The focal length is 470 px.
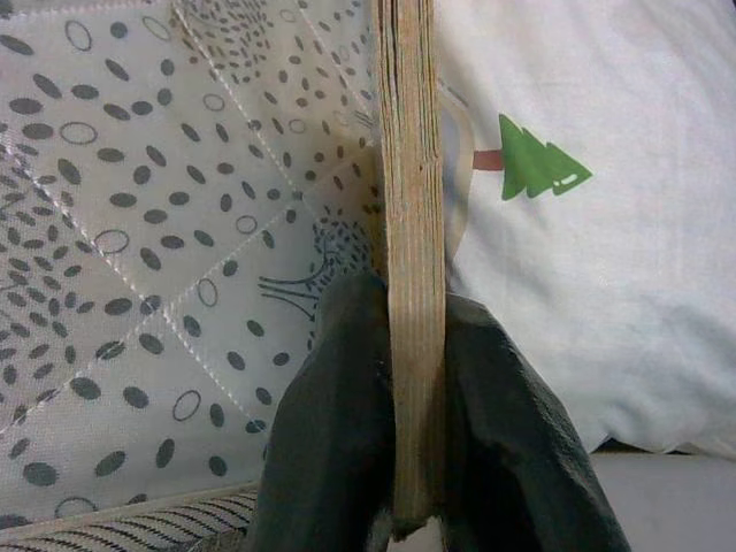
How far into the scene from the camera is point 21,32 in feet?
0.47

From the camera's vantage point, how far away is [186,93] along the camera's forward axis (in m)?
0.18

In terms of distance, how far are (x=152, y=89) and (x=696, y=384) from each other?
27.1 centimetres

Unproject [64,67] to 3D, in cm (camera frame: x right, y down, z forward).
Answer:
(-9.8, -6.7, 15.0)

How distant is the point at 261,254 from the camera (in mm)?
188

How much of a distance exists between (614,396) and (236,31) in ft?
0.80

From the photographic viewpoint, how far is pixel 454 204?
9.74 inches

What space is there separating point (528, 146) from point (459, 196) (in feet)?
0.14

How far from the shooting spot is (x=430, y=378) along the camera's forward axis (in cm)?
7.0

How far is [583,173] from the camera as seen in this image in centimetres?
21.8

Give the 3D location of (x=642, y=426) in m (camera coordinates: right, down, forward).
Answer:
(0.136, 0.076, 0.231)

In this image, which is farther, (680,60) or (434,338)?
(680,60)

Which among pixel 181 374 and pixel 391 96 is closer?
pixel 391 96

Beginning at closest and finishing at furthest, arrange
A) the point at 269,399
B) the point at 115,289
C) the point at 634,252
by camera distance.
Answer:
the point at 115,289 < the point at 269,399 < the point at 634,252

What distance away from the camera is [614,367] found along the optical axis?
21.5cm

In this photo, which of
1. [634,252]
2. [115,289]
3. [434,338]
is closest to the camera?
[434,338]

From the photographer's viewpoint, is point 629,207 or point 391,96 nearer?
point 391,96

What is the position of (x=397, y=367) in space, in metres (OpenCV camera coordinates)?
(0.004, 0.014, 0.070)

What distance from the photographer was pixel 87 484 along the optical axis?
0.13m

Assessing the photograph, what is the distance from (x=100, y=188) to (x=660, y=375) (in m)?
0.24

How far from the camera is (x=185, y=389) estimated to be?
15.3 cm

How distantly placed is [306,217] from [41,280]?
10.6 cm

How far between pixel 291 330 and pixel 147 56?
117 millimetres
